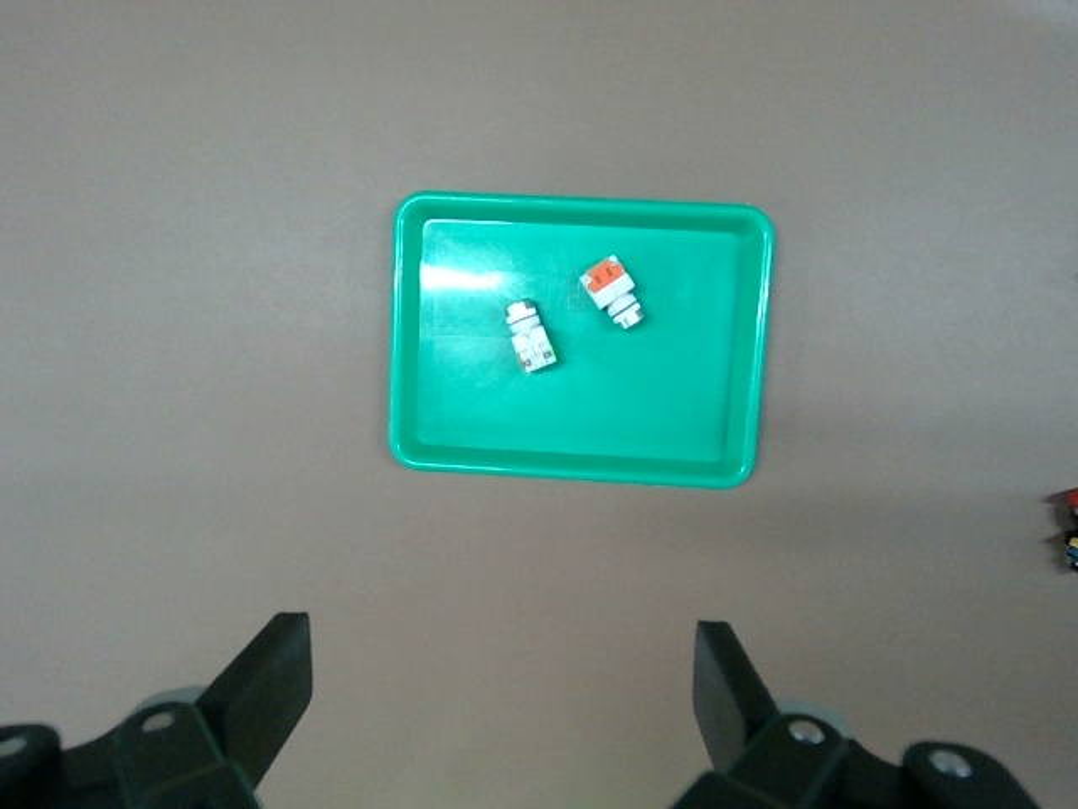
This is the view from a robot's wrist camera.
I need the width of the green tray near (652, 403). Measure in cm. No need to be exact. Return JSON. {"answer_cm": 34}
